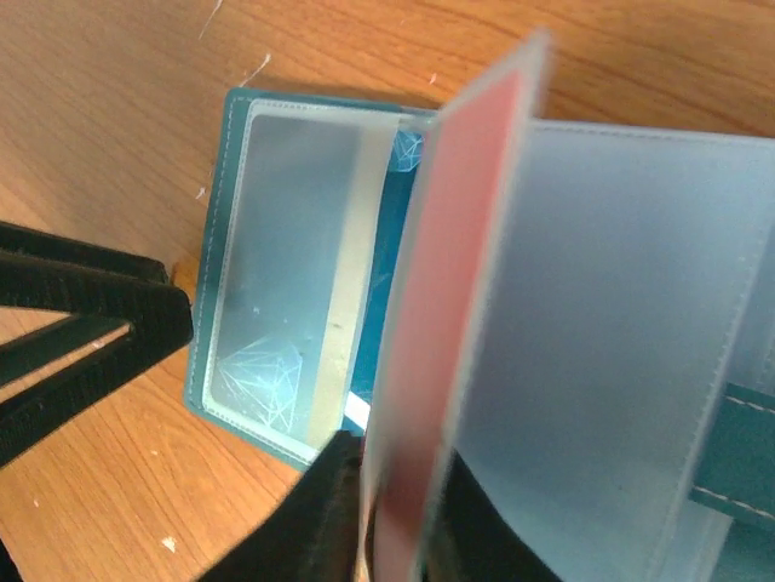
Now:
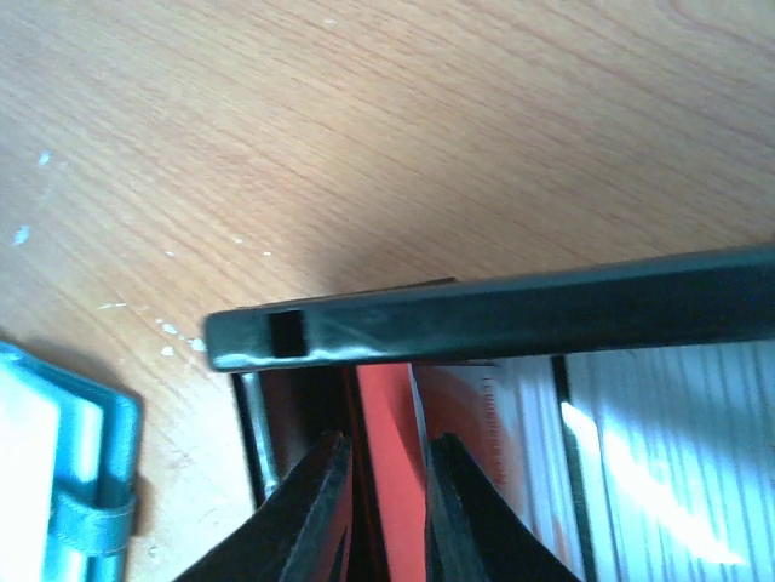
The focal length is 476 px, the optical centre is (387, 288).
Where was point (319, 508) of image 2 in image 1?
on the gripper
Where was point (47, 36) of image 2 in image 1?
out of view
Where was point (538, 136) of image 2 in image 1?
out of view
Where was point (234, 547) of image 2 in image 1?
on the gripper
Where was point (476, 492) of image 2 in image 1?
on the gripper
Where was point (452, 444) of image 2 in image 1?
on the gripper
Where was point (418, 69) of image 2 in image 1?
out of view
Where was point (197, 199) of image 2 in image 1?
out of view
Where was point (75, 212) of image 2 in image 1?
out of view
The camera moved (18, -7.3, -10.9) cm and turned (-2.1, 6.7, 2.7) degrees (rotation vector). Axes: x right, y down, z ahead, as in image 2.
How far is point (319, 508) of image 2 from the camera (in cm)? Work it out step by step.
Same point in image 1: it moves with the camera, so can't triangulate
Depth by eye ~ 6.3 cm
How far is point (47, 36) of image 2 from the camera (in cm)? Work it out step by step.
Same point in image 1: out of view, so can't triangulate
Depth by eye ~ 20.1 cm
